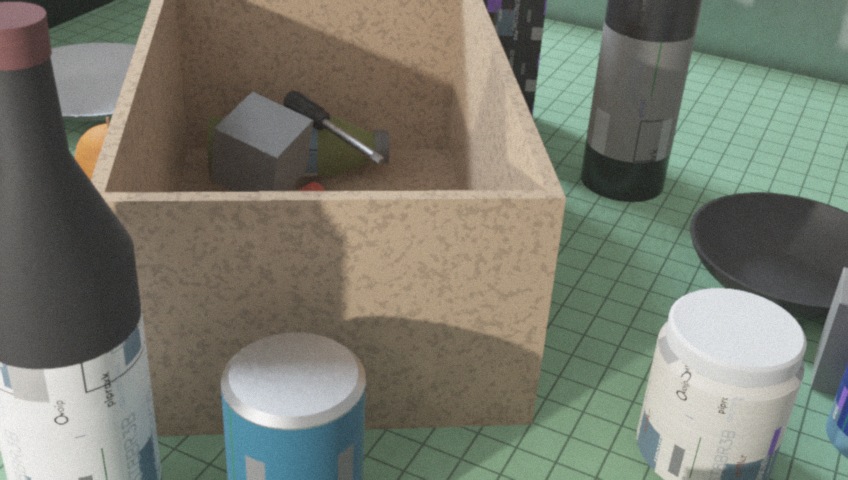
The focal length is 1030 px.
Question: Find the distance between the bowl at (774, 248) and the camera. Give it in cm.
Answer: Around 84.8 cm.

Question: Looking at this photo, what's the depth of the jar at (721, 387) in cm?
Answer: That's 57.2 cm.

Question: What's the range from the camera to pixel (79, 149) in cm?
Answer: Close to 85.2 cm.

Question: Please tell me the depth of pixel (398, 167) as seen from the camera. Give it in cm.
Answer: Pixel (398, 167) sits about 93.4 cm away.

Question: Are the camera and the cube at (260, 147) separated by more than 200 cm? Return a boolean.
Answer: false

